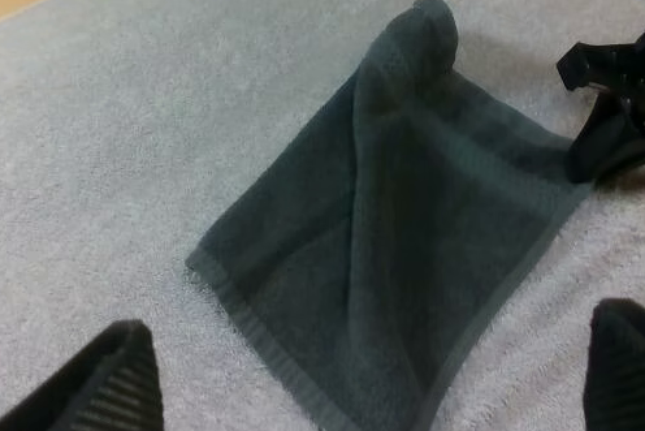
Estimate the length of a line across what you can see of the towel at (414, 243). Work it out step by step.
Actual span ~ 17.3 cm
Endpoints: (295, 139), (493, 313)
Span in pixels = sqrt((493 - 295)**2 + (313 - 139)**2) = 264 px
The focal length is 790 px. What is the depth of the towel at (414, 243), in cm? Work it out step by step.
Depth = focal length * actual span / span in pixels = 790 * 17.3 / 264 = 51.8 cm
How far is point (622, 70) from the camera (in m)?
0.436
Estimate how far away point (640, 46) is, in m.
0.442
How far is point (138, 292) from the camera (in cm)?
47.2
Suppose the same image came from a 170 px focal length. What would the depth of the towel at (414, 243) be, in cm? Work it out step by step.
Depth = focal length * actual span / span in pixels = 170 * 17.3 / 264 = 11.1 cm
